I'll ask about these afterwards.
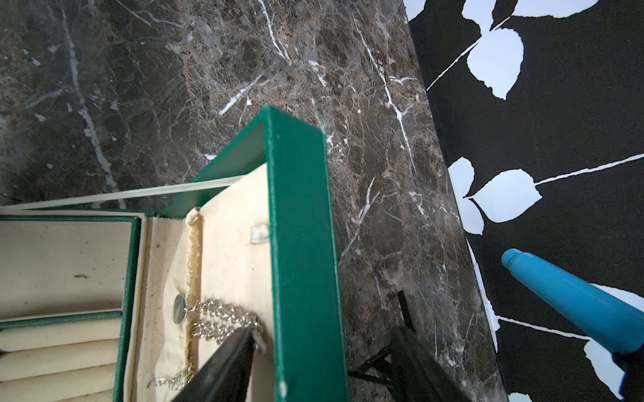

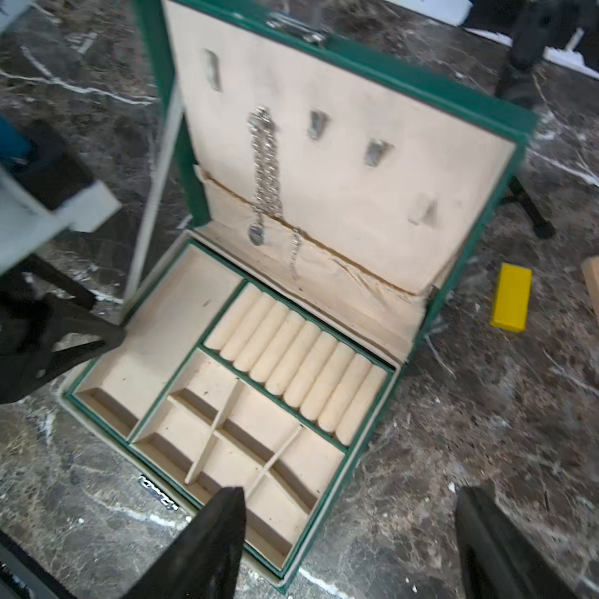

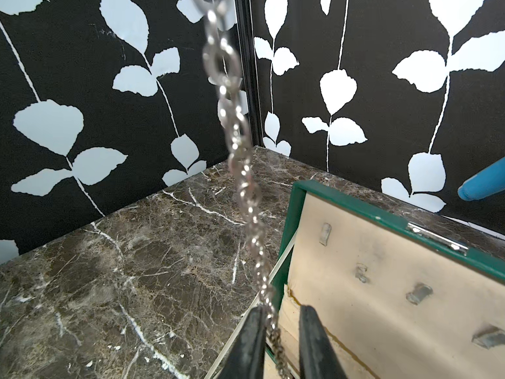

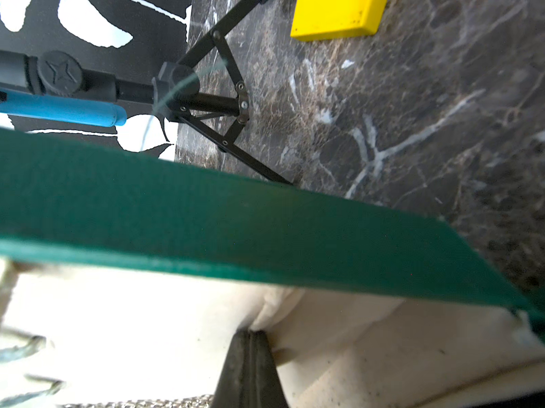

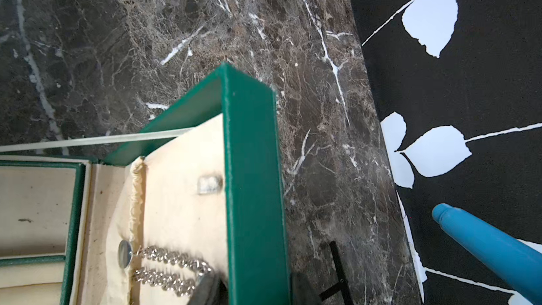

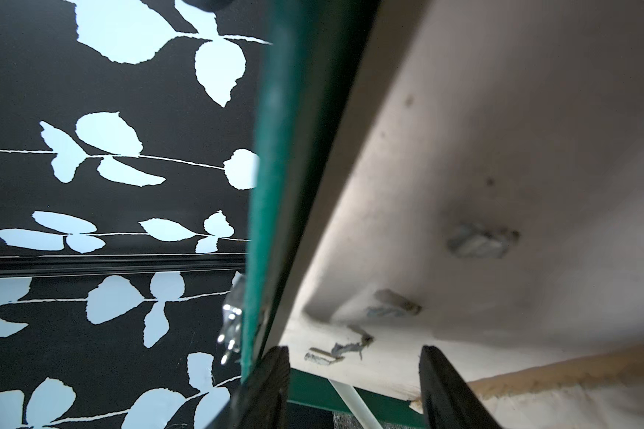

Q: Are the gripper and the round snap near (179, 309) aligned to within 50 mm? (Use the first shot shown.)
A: no
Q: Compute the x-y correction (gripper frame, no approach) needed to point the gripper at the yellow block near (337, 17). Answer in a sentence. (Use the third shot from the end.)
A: The gripper is lined up with the yellow block near (337, 17) once it moves 51 mm to the right and 122 mm up.
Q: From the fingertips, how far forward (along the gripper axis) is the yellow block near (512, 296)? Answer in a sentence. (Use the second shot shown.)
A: Looking down the gripper's axis, the fingertips are behind the yellow block near (512, 296) by 234 mm.
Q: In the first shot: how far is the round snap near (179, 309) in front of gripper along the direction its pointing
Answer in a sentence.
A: The forward offset of the round snap near (179, 309) from the gripper's fingertips along the gripper's pointing direction is 43 mm.
